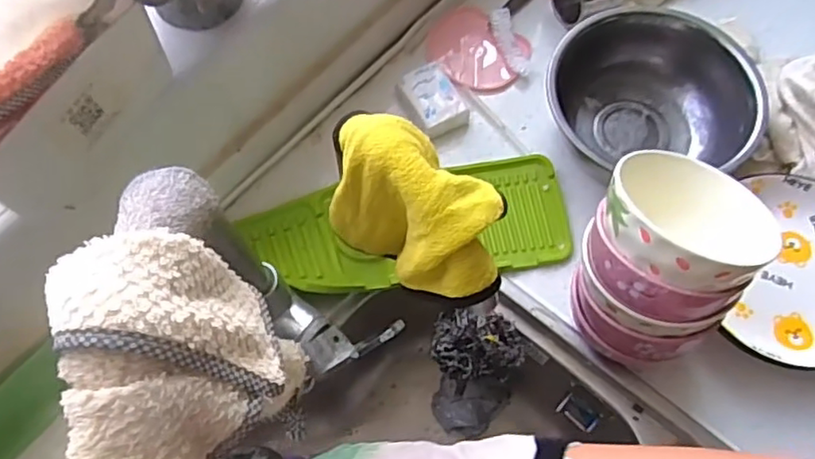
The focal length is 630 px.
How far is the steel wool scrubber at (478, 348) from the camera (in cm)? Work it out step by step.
Opposite edges: (430, 345), (527, 345)
Real size ≈ 9.1 cm
Size in the image = 527 - 430 = 97 px
Depth = focal length × real size / size in the image = 630 × 9.1 / 97 = 59.1 cm
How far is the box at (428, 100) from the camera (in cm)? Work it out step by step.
Opposite edges: (412, 70), (449, 131)
Real size ≈ 7.6 cm
Size in the image = √((449 - 412)² + (131 - 70)²) = 71 px
Depth = focal length × real size / size in the image = 630 × 7.6 / 71 = 67.4 cm
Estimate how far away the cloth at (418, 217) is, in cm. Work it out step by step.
Opposite edges: (335, 155), (500, 280)
Real size ≈ 13.3 cm
Size in the image = √((500 - 335)² + (280 - 155)²) = 207 px
Depth = focal length × real size / size in the image = 630 × 13.3 / 207 = 40.5 cm
